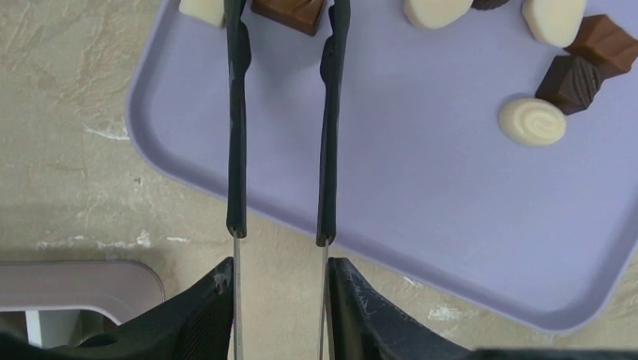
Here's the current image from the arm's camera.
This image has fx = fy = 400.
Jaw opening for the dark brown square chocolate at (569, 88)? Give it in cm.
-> 2.8 cm
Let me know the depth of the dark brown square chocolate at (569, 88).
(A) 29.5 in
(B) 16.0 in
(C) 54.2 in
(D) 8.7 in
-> D
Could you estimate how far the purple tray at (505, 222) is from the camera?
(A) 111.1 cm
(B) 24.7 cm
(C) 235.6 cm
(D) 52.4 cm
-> B
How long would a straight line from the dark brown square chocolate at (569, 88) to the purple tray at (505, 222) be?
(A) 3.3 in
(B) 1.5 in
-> A
